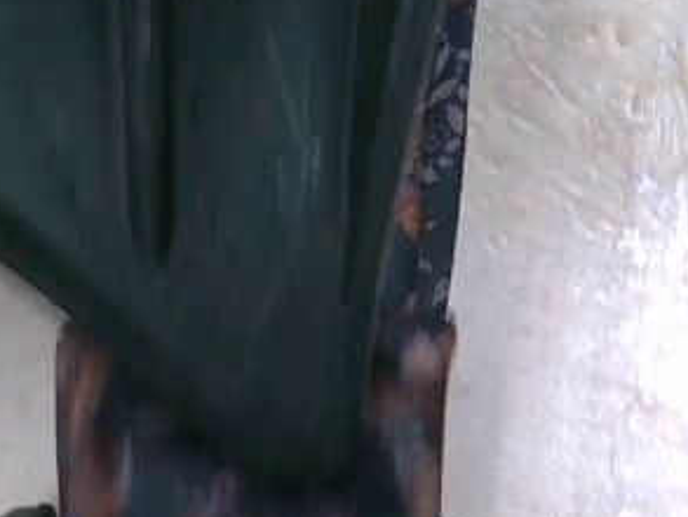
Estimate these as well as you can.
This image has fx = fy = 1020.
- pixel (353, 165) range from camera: 3.8 inches.
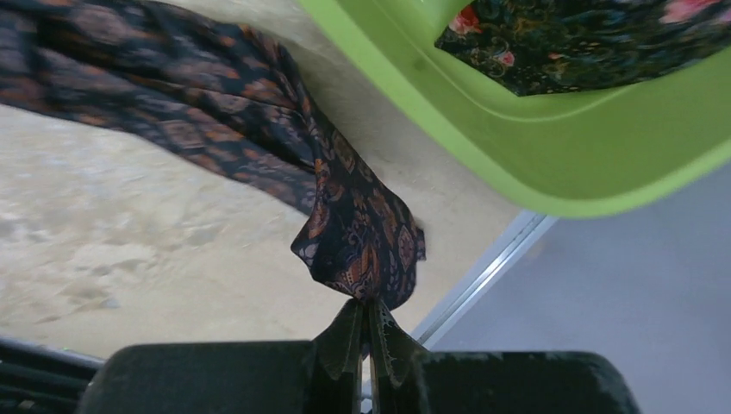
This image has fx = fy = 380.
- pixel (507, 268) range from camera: 11.6 inches.
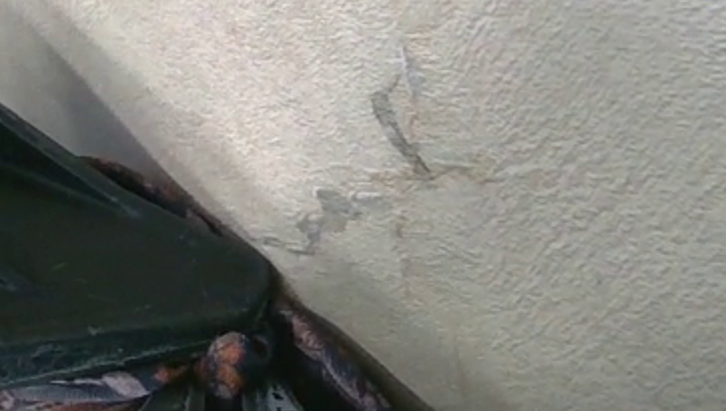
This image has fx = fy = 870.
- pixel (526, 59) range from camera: 3.5 inches.
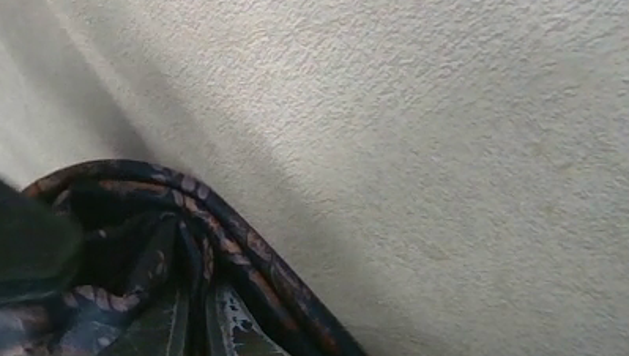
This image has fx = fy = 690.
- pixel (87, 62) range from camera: 6.3 inches.
